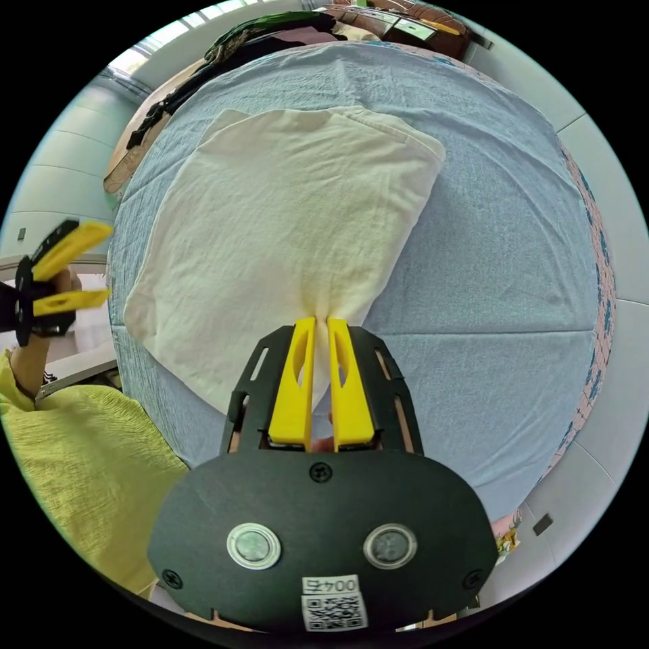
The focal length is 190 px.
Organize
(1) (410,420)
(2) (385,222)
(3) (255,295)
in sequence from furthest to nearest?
(3) (255,295) > (2) (385,222) > (1) (410,420)

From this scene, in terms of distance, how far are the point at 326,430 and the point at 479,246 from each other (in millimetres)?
264

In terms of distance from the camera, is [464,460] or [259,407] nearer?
[259,407]

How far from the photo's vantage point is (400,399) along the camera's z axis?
0.234ft

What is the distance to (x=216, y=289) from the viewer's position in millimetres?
164

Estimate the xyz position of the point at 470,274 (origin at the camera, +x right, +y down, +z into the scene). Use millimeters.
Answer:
(146, -54, 153)

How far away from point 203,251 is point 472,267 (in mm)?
275

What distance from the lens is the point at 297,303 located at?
6.38 inches

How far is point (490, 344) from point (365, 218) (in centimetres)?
18.7

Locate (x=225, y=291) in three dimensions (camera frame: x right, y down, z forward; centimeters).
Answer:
(-9.7, -3.5, 16.4)

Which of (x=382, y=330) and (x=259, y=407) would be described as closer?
(x=259, y=407)

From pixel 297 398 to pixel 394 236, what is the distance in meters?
0.14

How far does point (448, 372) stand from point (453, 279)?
0.10 meters

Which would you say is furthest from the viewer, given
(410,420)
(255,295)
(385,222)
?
(255,295)

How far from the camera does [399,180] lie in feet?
0.41

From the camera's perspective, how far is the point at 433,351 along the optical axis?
0.17 m

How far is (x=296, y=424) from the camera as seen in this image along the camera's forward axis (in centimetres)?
6.2

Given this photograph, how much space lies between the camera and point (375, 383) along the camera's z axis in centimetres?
7.6

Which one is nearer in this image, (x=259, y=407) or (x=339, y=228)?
(x=259, y=407)

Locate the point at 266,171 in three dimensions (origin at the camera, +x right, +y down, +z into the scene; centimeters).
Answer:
(-5.9, -15.5, 14.2)

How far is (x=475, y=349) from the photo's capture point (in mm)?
164

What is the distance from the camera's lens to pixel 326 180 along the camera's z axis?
13.7 centimetres

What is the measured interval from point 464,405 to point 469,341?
0.256ft
